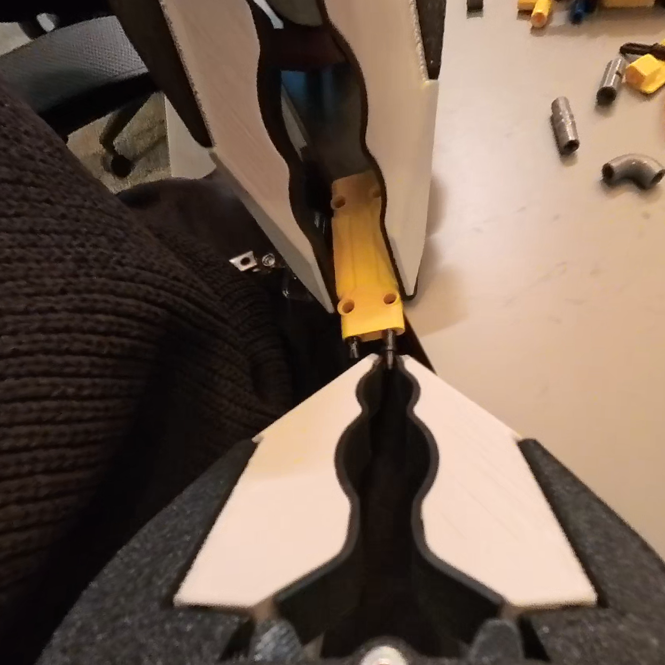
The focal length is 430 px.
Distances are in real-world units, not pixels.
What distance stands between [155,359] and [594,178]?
17.4 cm

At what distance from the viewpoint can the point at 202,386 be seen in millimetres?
163

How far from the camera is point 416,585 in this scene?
72 mm

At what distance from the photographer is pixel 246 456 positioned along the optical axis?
0.300 feet

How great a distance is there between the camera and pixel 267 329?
210 mm

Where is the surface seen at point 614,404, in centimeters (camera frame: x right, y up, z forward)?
(9.1, -2.3, 12.5)

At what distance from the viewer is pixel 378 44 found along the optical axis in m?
0.135

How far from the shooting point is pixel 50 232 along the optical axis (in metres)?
0.146

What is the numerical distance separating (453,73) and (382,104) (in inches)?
3.97

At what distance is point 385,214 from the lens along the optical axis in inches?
5.75

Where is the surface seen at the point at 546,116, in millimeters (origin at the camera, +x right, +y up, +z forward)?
(92, 89, 188)

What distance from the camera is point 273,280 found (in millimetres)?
271

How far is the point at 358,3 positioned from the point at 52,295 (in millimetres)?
115

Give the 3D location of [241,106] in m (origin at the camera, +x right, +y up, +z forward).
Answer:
(-0.025, 0.065, 0.148)

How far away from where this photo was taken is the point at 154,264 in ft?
0.524

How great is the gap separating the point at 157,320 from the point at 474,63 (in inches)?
7.18

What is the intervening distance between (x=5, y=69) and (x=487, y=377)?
0.447 meters
